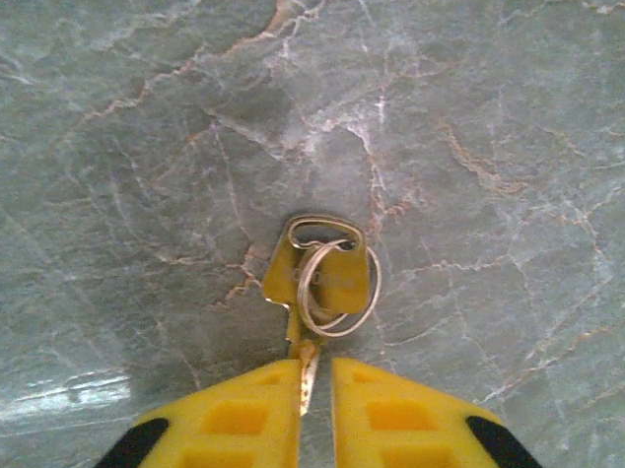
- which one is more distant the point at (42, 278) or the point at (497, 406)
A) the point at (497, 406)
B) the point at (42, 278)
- A
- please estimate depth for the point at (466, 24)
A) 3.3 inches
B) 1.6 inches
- A
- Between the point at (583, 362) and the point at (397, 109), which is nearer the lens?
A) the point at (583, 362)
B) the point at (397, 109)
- B
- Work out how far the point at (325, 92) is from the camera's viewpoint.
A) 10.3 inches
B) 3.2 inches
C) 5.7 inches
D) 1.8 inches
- B
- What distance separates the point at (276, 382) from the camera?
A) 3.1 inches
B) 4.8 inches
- A
